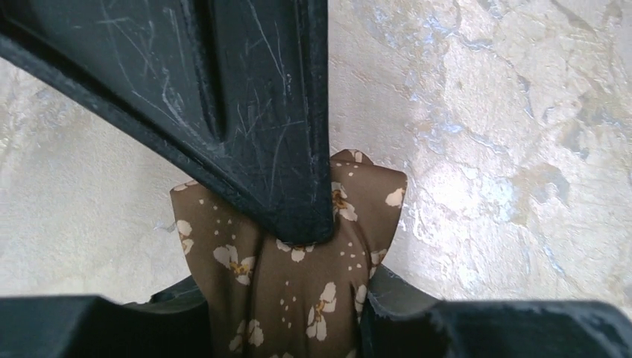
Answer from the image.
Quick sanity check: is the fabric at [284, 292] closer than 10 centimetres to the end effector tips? yes
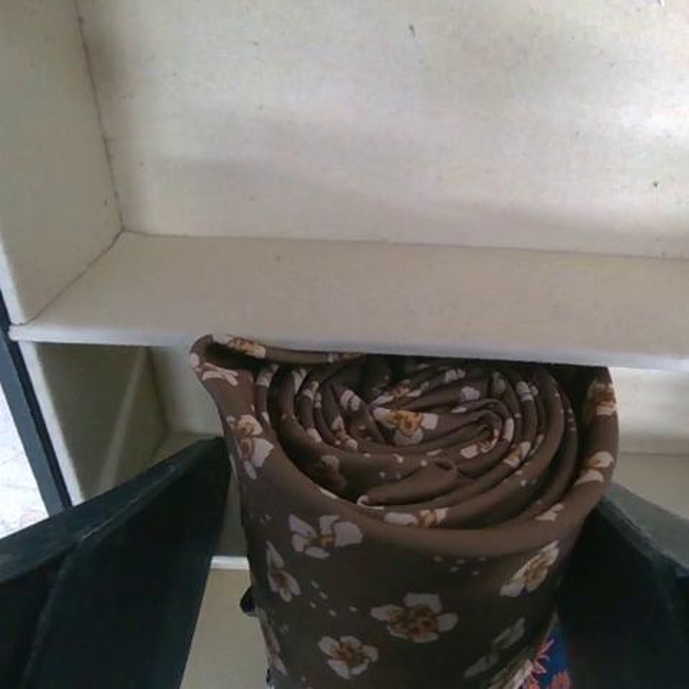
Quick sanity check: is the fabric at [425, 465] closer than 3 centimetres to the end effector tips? no
